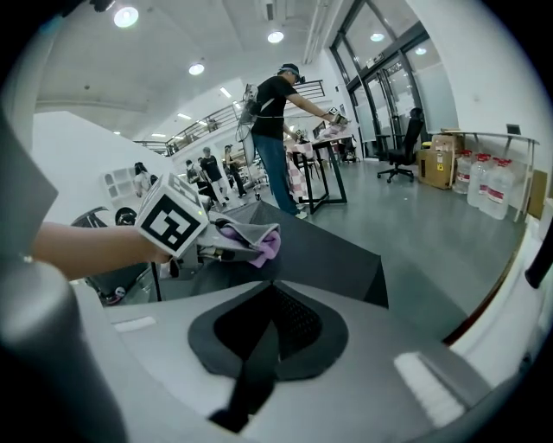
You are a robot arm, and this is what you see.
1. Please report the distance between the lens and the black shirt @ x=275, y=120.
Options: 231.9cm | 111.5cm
111.5cm
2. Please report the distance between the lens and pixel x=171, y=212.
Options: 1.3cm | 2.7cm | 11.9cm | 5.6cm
11.9cm
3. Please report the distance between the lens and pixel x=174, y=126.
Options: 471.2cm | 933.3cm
471.2cm
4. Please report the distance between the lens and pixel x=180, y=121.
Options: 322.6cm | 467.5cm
467.5cm
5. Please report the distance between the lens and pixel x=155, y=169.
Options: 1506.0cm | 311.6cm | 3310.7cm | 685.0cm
311.6cm
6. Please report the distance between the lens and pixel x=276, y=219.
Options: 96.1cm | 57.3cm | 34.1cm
34.1cm
